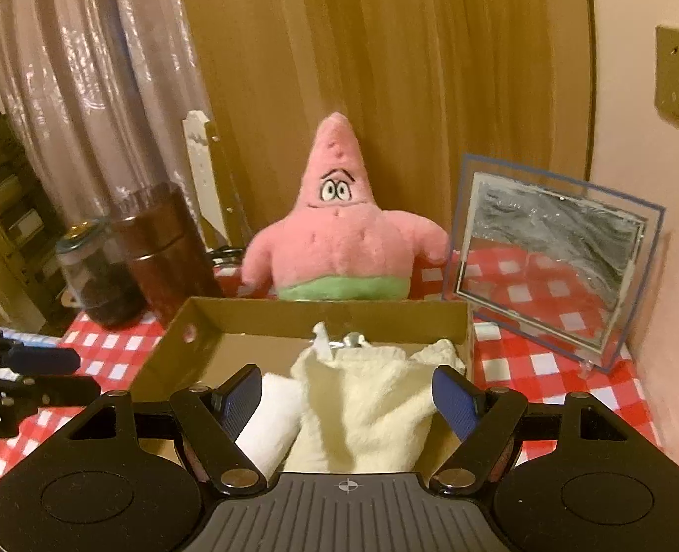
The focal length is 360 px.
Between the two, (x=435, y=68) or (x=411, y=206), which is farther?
(x=411, y=206)

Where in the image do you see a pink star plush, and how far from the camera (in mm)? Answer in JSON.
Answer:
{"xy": [344, 238], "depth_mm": 370}

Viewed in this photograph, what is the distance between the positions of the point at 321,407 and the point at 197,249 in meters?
0.281

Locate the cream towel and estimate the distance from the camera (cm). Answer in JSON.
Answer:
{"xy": [363, 401], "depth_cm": 28.9}

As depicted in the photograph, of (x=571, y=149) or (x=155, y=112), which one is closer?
(x=571, y=149)

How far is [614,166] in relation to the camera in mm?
339

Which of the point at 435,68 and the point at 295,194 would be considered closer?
the point at 435,68

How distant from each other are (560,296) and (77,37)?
74.52 inches

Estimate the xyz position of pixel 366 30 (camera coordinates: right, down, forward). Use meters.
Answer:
(0.029, -0.282, 0.356)

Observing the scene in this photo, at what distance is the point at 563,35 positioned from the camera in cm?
30.8

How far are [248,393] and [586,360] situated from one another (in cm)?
34.7

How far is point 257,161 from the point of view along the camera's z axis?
1.580ft

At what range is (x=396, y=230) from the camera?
392 millimetres

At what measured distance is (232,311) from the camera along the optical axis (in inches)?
17.12

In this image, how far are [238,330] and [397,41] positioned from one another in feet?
1.311

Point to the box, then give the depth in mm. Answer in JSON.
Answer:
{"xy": [329, 312], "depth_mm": 392}

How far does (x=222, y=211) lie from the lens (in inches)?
39.99

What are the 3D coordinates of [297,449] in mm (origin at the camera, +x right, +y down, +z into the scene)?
(-35, 140, 275)

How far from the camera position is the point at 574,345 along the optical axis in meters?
0.319

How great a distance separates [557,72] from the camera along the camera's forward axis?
1.113 feet
